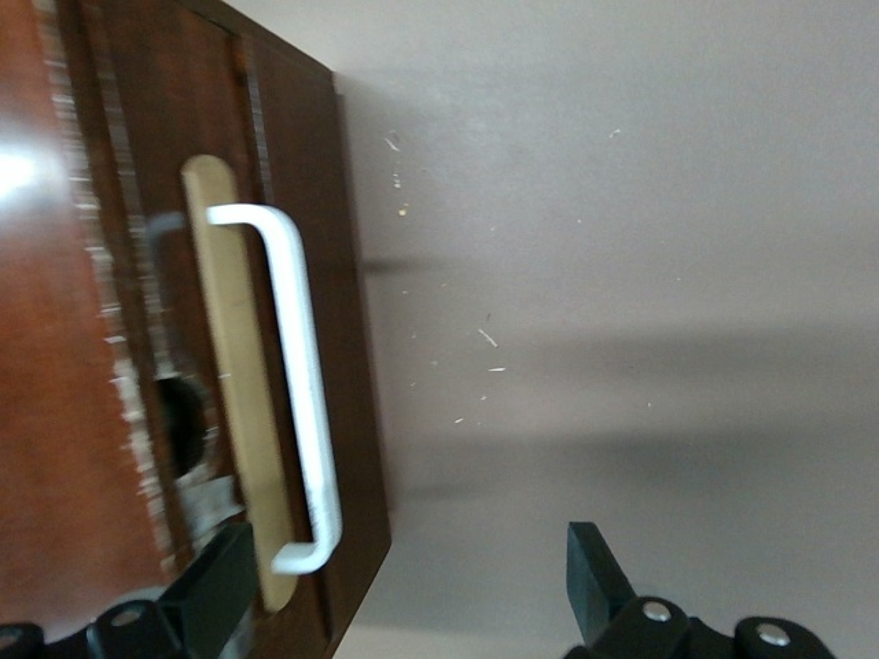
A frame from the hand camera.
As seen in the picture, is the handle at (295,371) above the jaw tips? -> Yes.
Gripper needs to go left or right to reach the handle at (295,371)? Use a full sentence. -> Relative to the end effector, the handle at (295,371) falls on the left.
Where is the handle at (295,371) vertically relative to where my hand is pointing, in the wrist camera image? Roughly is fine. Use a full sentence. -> According to the wrist camera, the handle at (295,371) sits relative to the claw's center line at 43 mm up.
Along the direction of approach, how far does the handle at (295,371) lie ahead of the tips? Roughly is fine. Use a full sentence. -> Projected onto the approach axis, the distance from the fingertips to the handle at (295,371) comes to 56 mm.
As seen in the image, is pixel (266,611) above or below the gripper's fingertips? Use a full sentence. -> In the image, pixel (266,611) is below the gripper's fingertips.
